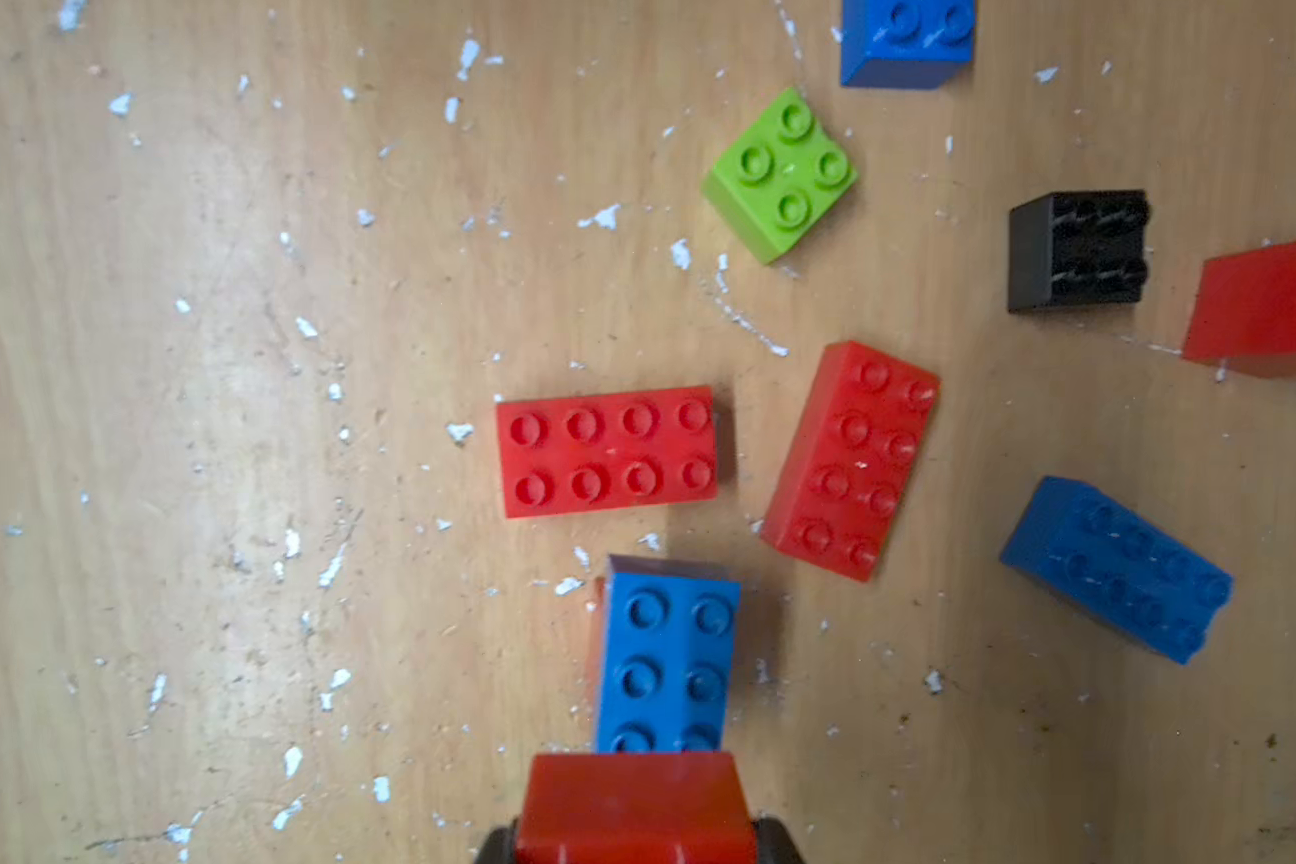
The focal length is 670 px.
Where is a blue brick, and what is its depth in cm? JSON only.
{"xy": [1084, 545], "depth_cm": 21.2}
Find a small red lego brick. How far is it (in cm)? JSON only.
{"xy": [871, 399], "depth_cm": 20.1}
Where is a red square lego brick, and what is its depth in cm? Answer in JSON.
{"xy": [637, 832], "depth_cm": 8.1}
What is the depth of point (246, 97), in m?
0.195
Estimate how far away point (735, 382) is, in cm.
21.6
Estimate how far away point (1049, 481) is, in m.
0.224
